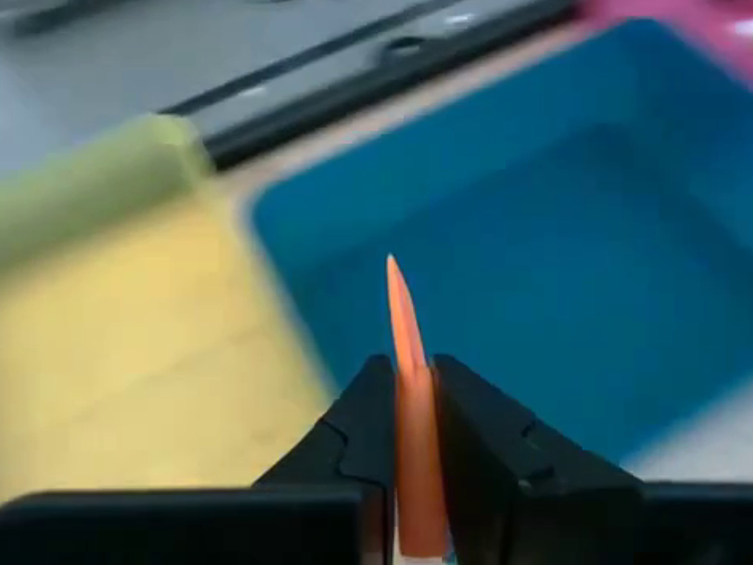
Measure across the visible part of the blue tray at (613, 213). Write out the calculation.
Real span ≈ 18.8 cm
Edge pixels: (502, 80), (665, 427)
Apparent span = sqrt((665 - 502)^2 + (427 - 80)^2) = 383 px
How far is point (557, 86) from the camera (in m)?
0.282
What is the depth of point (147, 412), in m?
0.273
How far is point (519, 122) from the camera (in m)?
0.290
